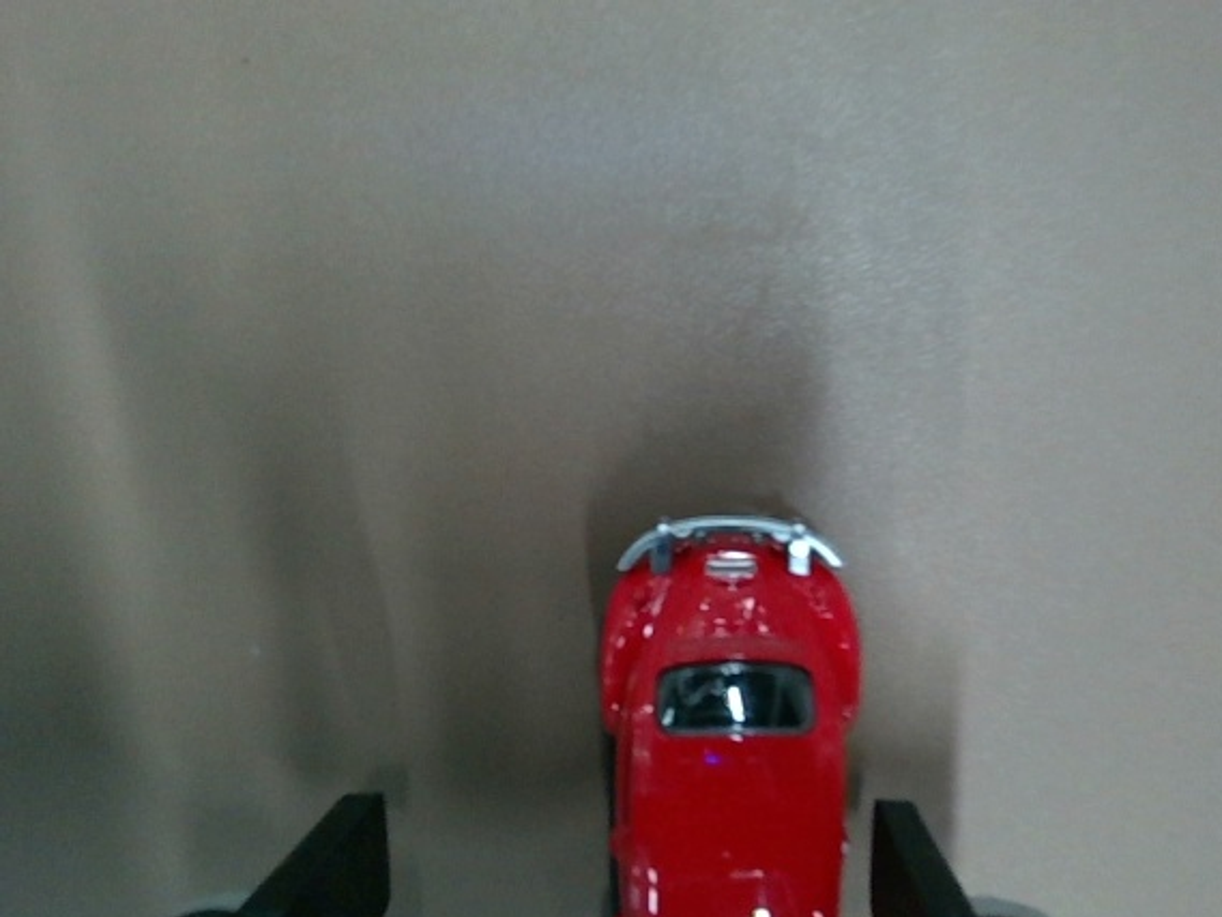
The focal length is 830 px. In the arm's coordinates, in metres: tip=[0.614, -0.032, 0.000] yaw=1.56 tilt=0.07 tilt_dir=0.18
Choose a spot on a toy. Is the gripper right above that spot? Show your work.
Toy: at (726, 795)
Spot straight below the gripper: (637, 821)
Gap right in the image ≈ 0.016 m
Gap up in the image ≈ 0.024 m
Image right, in the arm's axes = (cos(yaw), sin(yaw)) = (cos(1.56), sin(1.56)) = (0.011, 1.000)
Image up, in the arm's axes = (-sin(yaw), cos(yaw)) = (-1.000, 0.011)
Move = gap right × image right + gap up × image up = 0.016 × (0.011, 1.000) + 0.024 × (-1.000, 0.011) = (-0.024, 0.016) m
Goal = tip + move = (0.614, -0.032) + (-0.024, 0.016) = (0.590, -0.016) m
Distance to move = √((-0.024)² + 0.016²) = 0.029 m
Lined up (within 0.02 m)? 0.029 ≥ 0.02, so no
